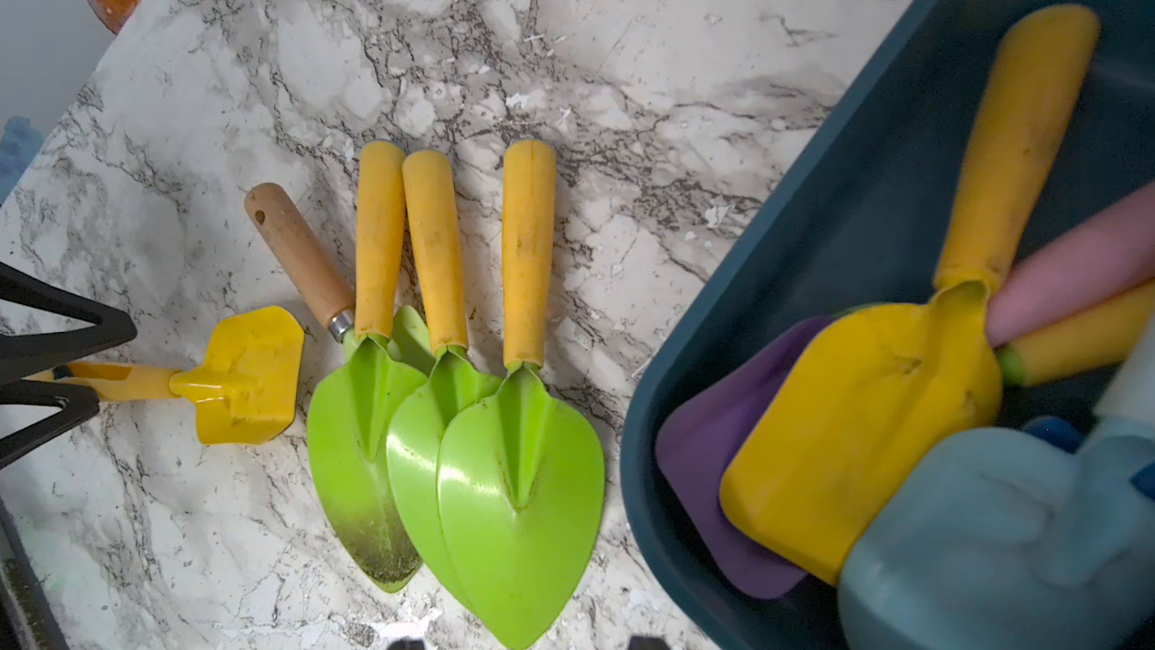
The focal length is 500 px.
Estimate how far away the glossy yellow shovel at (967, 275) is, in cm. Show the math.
True size: about 16.1 cm
Opposite edges: (787, 558), (1069, 117)
Size in pixels = sqrt((1069 - 787)^2 + (558 - 117)^2) = 523 px
Distance = focal length * true size / size in pixels = 500 * 16.1 / 523 = 15.4 cm
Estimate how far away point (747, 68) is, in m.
0.227
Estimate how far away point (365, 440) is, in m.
0.226
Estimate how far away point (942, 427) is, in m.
0.152
